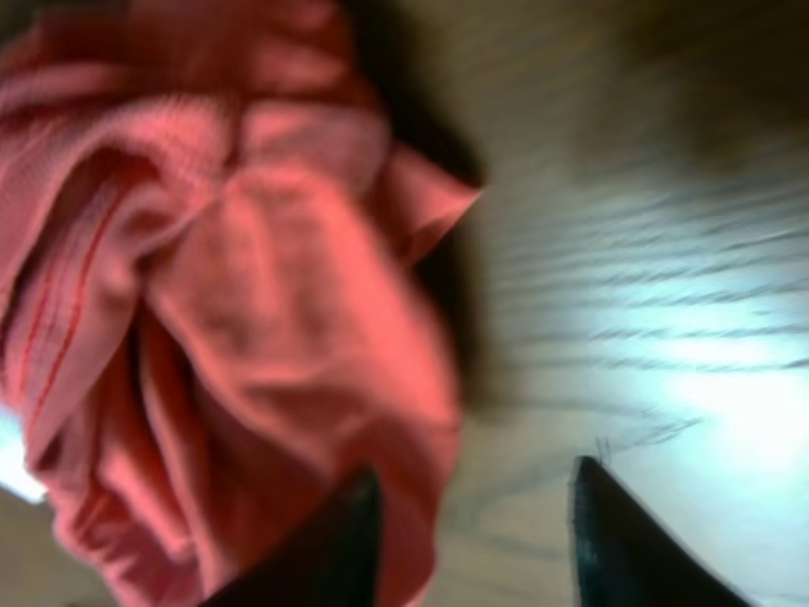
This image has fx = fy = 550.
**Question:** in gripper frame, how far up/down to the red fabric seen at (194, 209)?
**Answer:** Up 3.5 cm

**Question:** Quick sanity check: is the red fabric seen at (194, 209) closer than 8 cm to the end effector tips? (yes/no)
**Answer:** No

